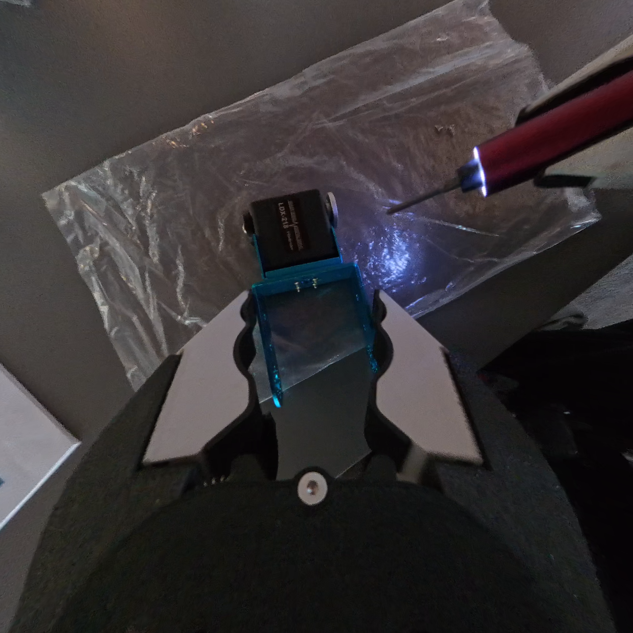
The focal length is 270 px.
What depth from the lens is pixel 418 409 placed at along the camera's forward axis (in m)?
0.072

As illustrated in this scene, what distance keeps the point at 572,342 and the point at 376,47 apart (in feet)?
0.908

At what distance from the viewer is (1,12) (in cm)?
17.4

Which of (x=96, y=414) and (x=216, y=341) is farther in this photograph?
(x=96, y=414)

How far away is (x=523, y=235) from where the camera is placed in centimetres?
16.5

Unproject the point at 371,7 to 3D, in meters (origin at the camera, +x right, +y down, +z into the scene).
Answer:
(0.037, -0.207, 0.178)

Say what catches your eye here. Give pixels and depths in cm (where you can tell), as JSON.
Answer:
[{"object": "blue U-shaped bracket", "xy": [307, 276], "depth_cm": 13.9}, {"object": "clear plastic sheet", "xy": [239, 161]}, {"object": "black servo motor", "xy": [291, 229], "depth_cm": 14.1}]

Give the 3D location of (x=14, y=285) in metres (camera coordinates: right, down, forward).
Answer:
(-0.181, -0.019, 0.159)

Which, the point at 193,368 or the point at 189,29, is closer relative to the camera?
the point at 193,368

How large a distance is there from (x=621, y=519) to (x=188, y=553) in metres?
0.184

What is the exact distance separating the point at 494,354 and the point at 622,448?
73 mm

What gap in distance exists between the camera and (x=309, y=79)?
0.173 metres

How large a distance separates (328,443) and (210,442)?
10.6 cm

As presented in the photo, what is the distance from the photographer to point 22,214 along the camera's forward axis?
0.533 ft

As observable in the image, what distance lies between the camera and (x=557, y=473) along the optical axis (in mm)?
149

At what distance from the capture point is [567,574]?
4.4 centimetres

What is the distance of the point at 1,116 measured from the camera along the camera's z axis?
0.168 meters

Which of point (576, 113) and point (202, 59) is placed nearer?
point (576, 113)
